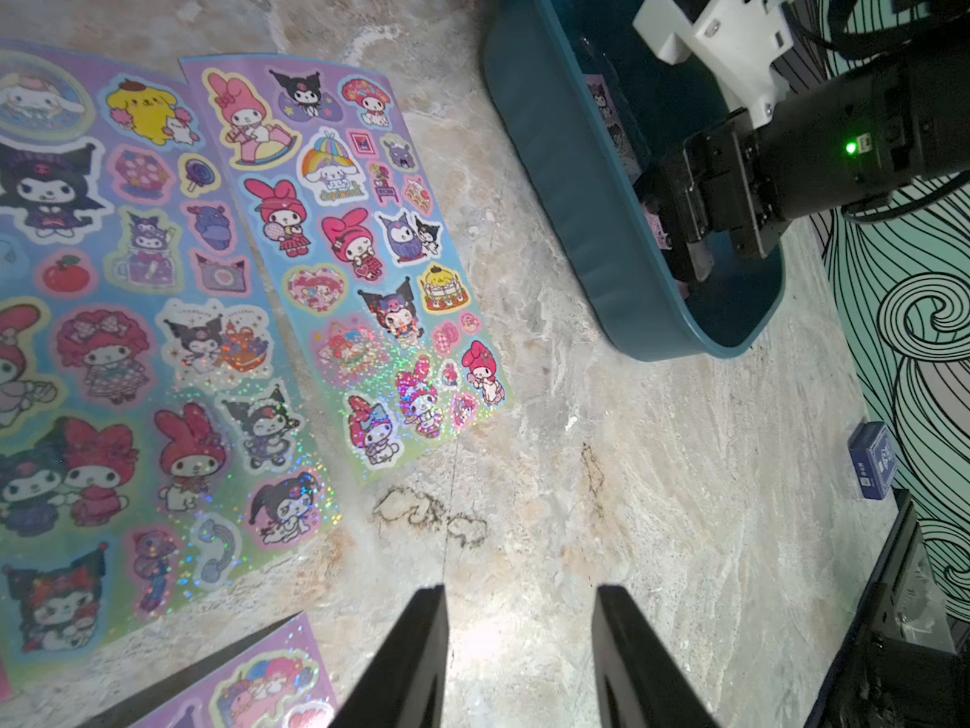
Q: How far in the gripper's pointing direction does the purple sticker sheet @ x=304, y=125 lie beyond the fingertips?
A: 143 millimetres
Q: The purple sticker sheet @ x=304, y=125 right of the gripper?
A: No
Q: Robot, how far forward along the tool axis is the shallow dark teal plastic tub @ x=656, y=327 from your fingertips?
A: 158 millimetres
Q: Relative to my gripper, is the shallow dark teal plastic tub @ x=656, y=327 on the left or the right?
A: Right
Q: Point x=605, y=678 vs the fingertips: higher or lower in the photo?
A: Lower
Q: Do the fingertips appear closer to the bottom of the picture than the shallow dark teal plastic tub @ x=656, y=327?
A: Yes
